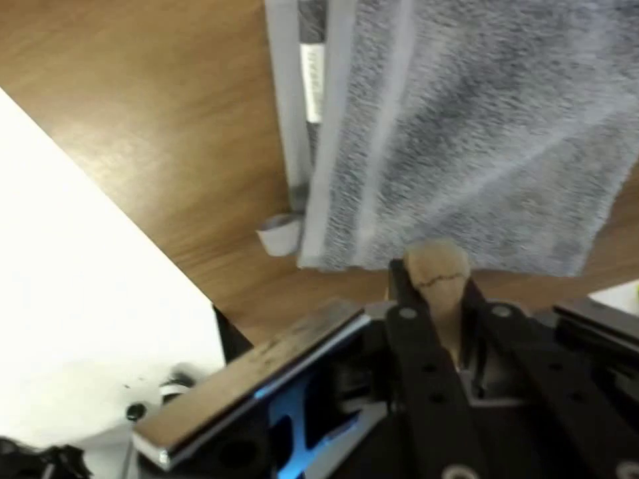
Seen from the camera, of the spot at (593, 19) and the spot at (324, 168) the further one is the spot at (324, 168).
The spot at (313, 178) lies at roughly 27.2 centimeters from the camera.
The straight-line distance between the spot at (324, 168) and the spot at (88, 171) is 13.6 centimeters.
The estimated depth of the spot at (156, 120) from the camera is 26.4 centimeters.
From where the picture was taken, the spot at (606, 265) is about 29.6 centimeters away.
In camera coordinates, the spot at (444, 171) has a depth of 25.9 centimeters.
